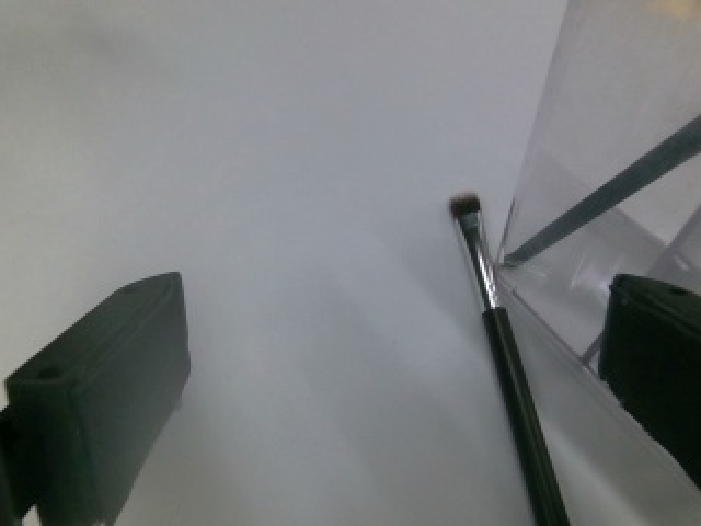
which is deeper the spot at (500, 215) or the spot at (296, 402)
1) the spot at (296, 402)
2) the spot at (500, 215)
2
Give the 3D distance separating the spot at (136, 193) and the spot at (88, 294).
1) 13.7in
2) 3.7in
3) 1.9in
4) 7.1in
3
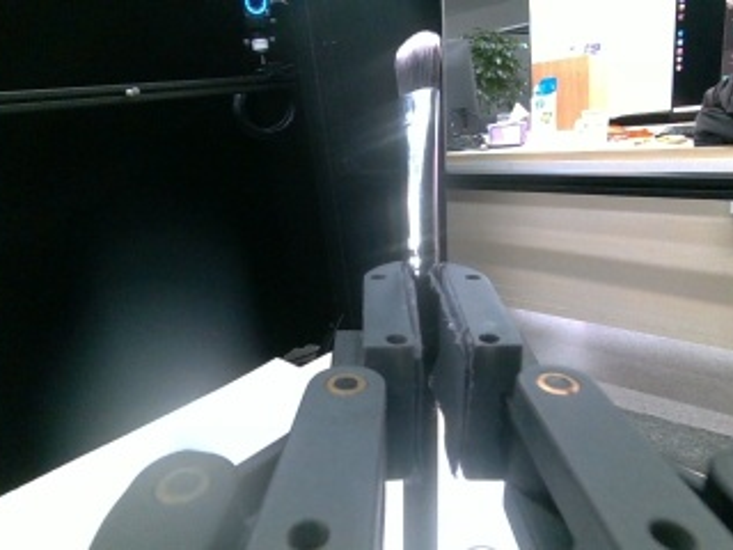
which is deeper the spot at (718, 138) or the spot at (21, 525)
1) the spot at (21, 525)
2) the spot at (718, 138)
2
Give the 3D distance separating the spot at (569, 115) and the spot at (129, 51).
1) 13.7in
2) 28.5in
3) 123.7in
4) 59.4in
4
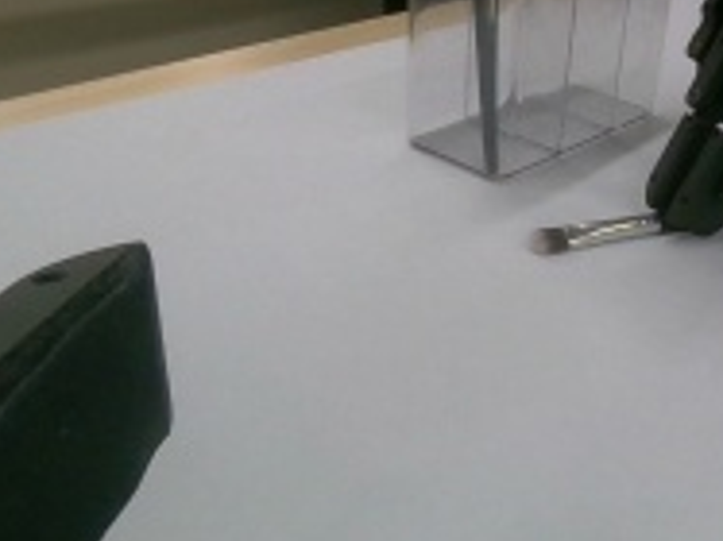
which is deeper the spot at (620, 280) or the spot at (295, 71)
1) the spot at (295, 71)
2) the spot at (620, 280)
1
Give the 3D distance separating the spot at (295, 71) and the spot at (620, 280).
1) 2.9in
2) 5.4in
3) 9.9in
3
